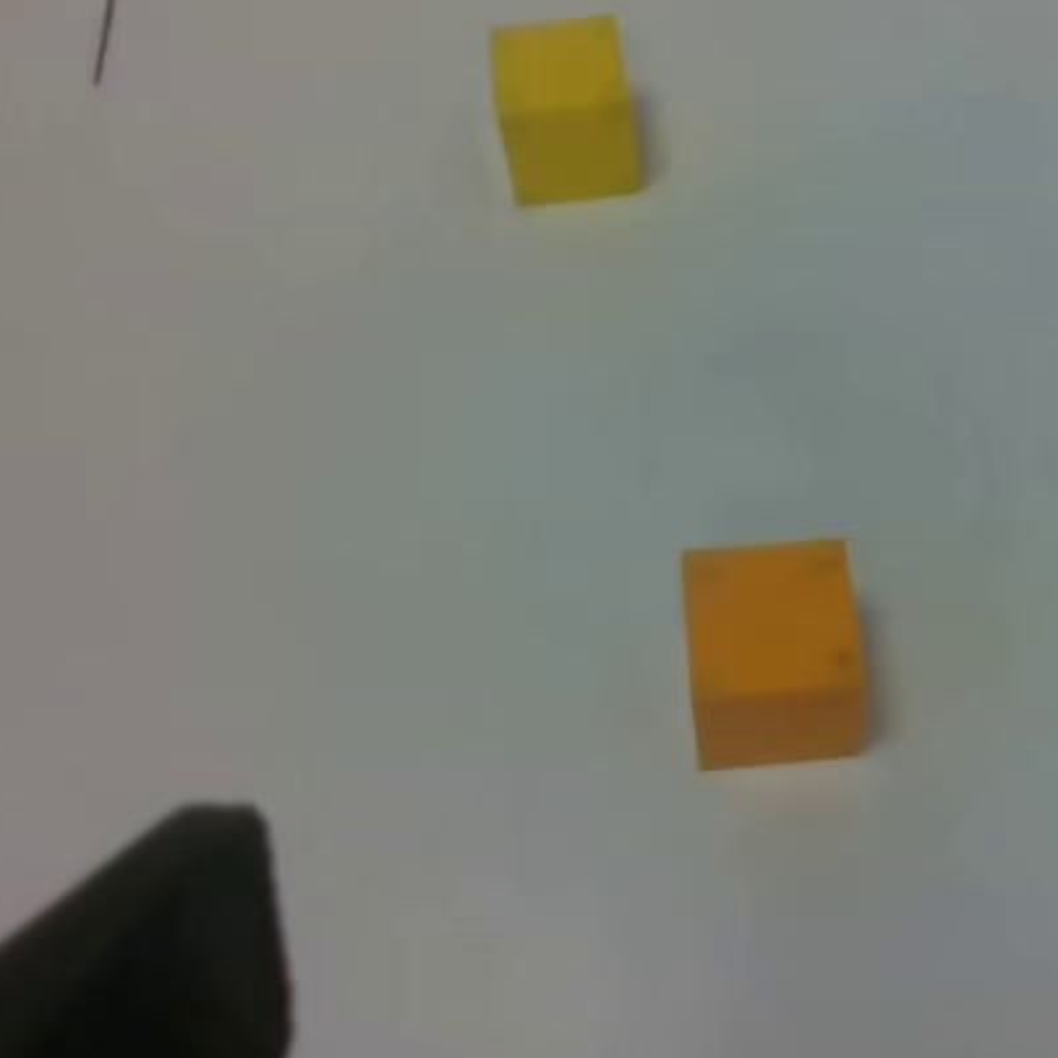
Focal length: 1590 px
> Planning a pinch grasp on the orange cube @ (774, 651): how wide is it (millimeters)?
40 millimeters.
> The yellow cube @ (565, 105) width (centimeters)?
3.9 centimeters.
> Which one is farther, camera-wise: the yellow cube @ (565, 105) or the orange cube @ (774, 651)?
The yellow cube.
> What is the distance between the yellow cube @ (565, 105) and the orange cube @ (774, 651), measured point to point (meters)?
0.194 meters.
